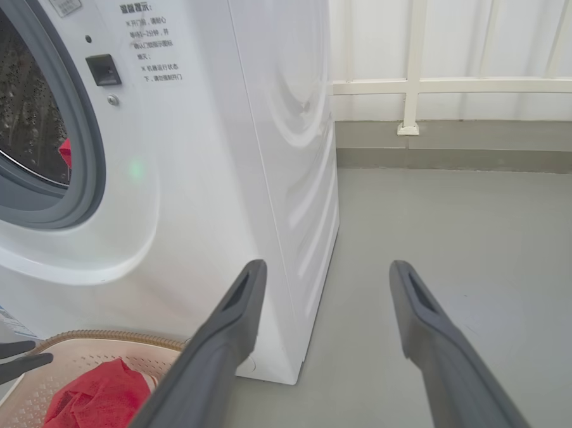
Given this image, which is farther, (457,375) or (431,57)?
(431,57)

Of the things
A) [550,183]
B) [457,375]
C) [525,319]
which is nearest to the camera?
[457,375]

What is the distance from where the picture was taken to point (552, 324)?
458 millimetres

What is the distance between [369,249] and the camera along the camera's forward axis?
67.4 centimetres

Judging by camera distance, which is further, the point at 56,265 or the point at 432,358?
the point at 56,265

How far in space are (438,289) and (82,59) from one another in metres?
0.597

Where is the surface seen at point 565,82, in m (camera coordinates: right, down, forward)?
(0.740, -0.352, 0.742)

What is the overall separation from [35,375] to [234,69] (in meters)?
0.480

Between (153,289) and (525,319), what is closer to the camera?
(153,289)

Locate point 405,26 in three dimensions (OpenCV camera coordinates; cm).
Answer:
(31.0, -48.9, 78.0)

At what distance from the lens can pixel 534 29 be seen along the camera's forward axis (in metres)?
0.717

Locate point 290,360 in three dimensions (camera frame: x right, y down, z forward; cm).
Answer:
(0.6, 19.0, 40.0)

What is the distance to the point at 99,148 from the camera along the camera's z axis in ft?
0.941

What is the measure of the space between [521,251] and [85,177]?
746 millimetres

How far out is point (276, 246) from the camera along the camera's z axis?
32.7 cm

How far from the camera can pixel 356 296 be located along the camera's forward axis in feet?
1.883

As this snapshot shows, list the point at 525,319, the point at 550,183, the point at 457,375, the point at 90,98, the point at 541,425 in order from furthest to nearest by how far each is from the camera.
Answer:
the point at 550,183
the point at 525,319
the point at 541,425
the point at 90,98
the point at 457,375

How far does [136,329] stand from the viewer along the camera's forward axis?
17.56 inches

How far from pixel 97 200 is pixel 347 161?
713 mm

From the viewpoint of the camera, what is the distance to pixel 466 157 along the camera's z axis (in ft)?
2.710

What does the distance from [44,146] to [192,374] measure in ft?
1.925

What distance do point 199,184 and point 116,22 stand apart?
0.114 m

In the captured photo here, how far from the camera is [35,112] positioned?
1.734 ft
